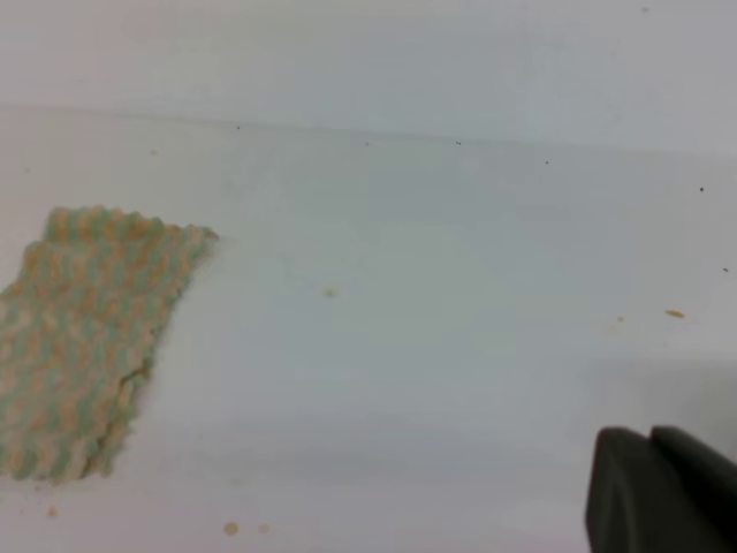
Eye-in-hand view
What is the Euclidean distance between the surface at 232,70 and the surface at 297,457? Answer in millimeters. approx. 312 mm
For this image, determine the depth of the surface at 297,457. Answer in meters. approx. 0.273 m
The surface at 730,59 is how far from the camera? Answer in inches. approx. 17.2 in
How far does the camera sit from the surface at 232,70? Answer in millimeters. approx. 450 mm
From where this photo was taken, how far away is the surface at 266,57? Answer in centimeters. approx. 44.4 cm
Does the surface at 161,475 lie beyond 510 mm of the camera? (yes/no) no
